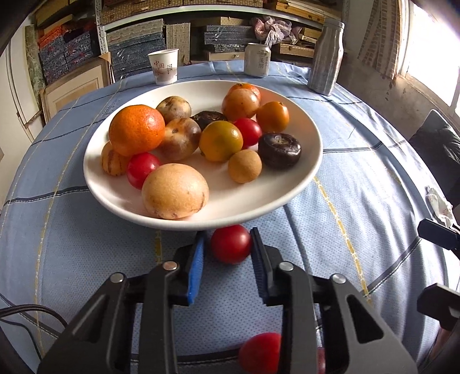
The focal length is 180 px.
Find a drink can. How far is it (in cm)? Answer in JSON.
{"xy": [258, 59], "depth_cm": 33.5}
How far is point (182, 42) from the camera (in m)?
0.857
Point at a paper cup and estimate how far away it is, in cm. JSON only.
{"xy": [164, 70], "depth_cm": 31.1}
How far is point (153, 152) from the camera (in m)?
0.149
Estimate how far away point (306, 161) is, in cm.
14.3
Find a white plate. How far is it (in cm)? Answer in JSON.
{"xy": [299, 184], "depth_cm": 11.4}
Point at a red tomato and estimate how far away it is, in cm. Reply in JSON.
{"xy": [231, 244], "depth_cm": 10.3}
